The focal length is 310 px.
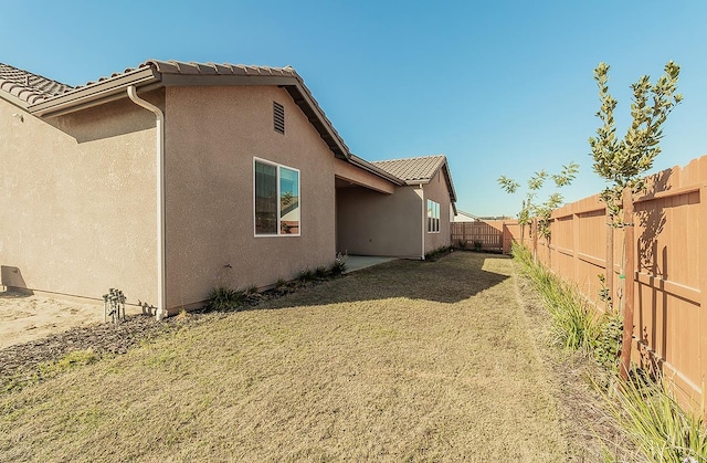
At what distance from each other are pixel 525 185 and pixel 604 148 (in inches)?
505

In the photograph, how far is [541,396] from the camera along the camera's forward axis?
9.59ft

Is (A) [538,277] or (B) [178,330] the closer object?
(B) [178,330]

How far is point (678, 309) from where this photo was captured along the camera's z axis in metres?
2.54

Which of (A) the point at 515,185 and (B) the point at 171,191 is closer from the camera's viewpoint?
(B) the point at 171,191

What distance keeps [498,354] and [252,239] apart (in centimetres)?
523

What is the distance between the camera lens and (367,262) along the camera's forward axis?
13.0 metres

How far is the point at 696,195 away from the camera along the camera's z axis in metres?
2.27

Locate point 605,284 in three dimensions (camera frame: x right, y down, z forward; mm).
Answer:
(3209, 674, 3895)

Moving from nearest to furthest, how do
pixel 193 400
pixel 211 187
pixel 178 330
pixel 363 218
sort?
pixel 193 400, pixel 178 330, pixel 211 187, pixel 363 218

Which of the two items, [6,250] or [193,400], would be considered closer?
[193,400]

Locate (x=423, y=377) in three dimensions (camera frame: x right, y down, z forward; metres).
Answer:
(0.76, 1.58, 3.32)

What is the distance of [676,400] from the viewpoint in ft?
8.09

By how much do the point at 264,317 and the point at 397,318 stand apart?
7.64 ft

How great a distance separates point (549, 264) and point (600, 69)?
7.82m

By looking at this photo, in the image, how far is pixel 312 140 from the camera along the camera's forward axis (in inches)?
355

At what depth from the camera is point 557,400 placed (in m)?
2.85

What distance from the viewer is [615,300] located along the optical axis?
3.71 metres

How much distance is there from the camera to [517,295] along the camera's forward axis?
739 cm

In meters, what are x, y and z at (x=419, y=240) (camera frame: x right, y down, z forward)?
(3.08, 0.41, 14.36)

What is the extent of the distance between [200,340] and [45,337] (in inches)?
86.2

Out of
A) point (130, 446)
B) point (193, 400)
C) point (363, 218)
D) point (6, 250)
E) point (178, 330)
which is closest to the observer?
point (130, 446)

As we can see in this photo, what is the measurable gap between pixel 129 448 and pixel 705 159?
4548 mm
